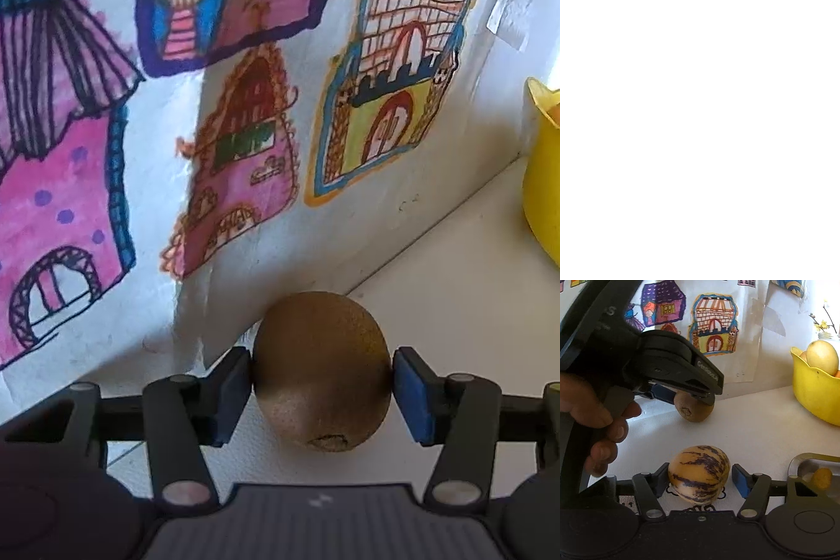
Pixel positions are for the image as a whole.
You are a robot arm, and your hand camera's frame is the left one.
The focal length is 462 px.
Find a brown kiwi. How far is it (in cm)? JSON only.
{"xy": [321, 370], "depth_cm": 13.1}
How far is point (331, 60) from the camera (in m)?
0.113
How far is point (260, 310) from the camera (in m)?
0.156
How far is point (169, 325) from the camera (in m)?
0.115
